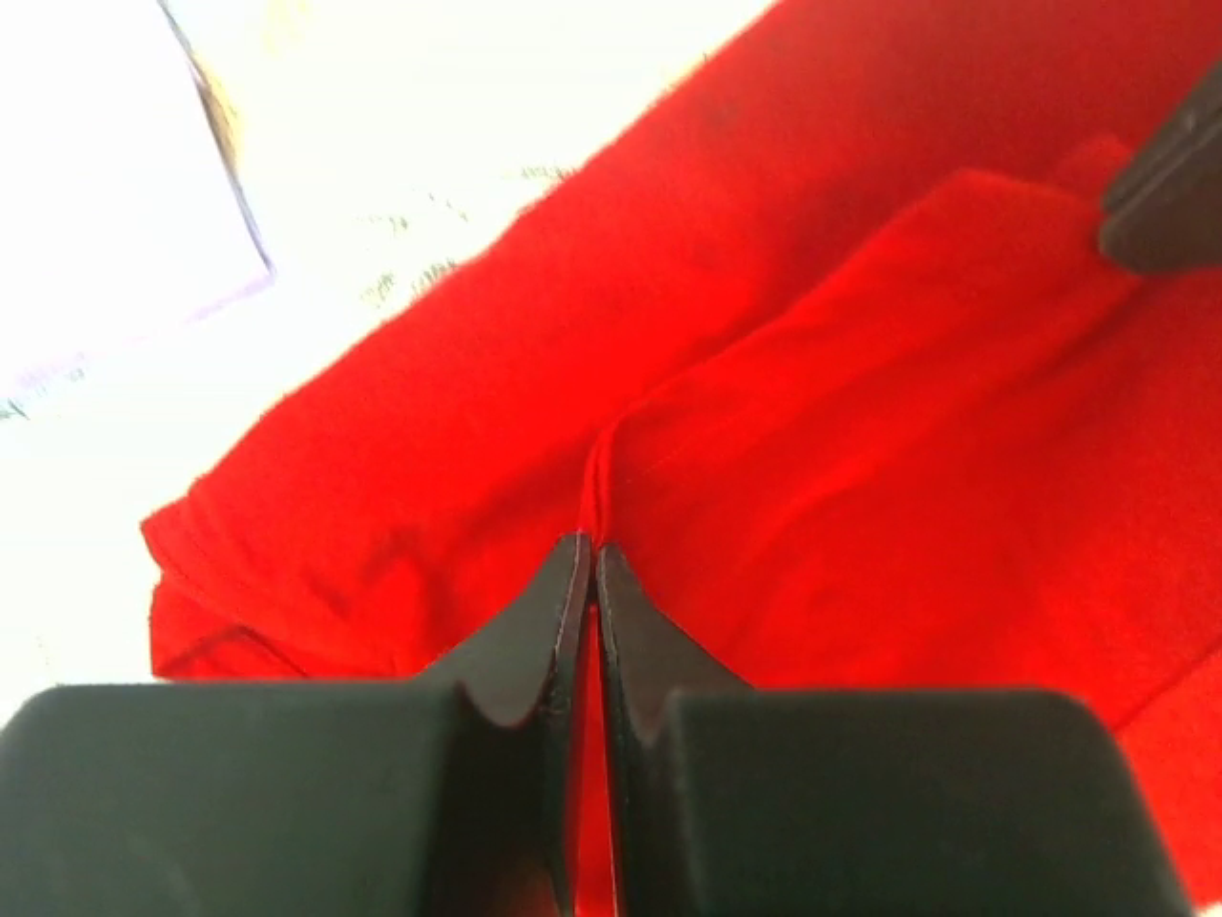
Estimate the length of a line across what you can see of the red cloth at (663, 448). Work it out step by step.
Real size: about 23.5 cm
Opposite edges: (235, 448), (1209, 448)
Apparent size = 1209 - 235 = 974 px
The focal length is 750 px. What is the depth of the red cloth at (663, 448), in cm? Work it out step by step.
Distance = focal length * real size / apparent size = 750 * 23.5 / 974 = 18.1 cm
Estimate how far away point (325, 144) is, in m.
0.194
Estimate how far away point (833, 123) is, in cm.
16.2
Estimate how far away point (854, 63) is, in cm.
15.9
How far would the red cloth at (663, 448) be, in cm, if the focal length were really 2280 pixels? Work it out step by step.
Distance = focal length * real size / apparent size = 2280 * 23.5 / 974 = 55.0 cm
